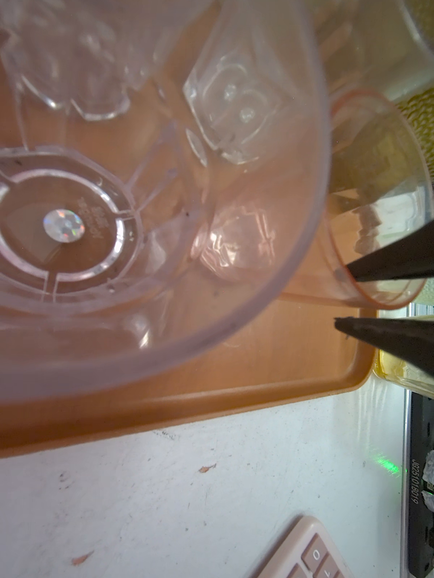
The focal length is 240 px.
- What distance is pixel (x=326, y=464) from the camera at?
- 19.0 cm.
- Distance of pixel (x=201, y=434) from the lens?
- 13.5 cm.
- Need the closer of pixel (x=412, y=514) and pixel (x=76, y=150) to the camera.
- Pixel (x=76, y=150).
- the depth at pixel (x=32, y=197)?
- 9.9 cm.
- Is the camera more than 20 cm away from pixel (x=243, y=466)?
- No.
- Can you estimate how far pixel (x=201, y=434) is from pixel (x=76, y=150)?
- 15.4 cm.
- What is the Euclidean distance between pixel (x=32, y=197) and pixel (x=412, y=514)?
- 41.4 cm.
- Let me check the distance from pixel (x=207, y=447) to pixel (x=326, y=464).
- 11.4 cm.
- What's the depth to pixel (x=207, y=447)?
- 13.6 cm.
